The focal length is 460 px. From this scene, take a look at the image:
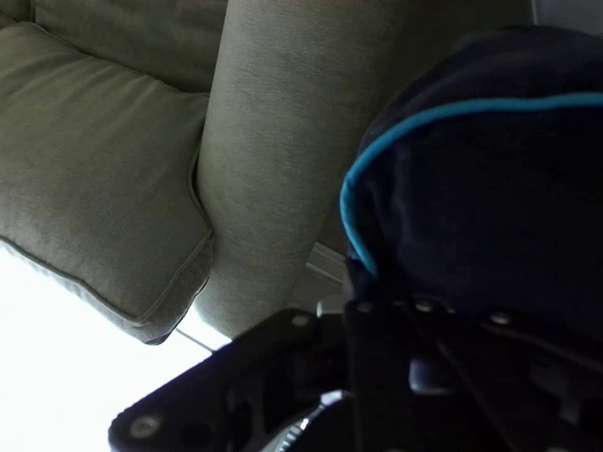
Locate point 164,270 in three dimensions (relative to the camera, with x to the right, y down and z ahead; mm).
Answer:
(-213, 69, 709)

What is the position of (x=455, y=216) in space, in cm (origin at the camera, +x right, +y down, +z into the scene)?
(4.9, -0.3, 14.9)

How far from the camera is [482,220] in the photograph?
148 mm

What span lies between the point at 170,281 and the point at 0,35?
0.758 meters

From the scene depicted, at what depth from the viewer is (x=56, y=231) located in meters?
0.702

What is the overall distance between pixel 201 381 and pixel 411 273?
3.09 inches

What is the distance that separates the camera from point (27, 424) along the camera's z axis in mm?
873

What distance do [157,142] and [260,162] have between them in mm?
216

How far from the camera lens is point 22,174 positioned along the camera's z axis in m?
0.742

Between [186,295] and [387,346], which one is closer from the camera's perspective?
[387,346]

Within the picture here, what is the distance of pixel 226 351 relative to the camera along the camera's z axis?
0.107 meters

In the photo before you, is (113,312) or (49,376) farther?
(49,376)

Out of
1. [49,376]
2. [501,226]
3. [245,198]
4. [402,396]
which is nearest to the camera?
[402,396]

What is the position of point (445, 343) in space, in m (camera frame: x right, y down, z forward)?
(0.032, 0.026, 0.105)

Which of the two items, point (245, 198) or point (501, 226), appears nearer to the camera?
point (501, 226)

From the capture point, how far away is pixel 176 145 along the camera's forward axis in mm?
819

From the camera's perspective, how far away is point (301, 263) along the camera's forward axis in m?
0.856

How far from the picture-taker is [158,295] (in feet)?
2.274

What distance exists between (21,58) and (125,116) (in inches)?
12.32

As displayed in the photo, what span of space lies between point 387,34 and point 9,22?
0.986m

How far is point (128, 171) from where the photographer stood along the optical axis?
30.02 inches

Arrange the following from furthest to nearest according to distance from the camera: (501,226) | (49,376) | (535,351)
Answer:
(49,376) > (501,226) > (535,351)

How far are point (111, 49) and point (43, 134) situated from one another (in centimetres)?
34.2
